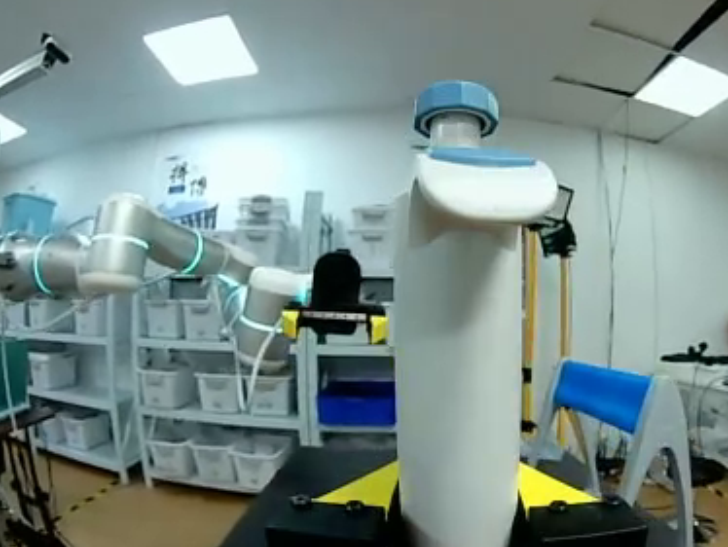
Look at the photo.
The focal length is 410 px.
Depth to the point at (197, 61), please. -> I'd estimate 7.2 ft.
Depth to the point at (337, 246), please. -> I'd estimate 9.1 ft.
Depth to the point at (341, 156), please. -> I'd estimate 9.5 ft.
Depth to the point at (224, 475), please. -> I'd estimate 7.0 ft.
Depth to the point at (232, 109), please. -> I'd estimate 9.5 ft.
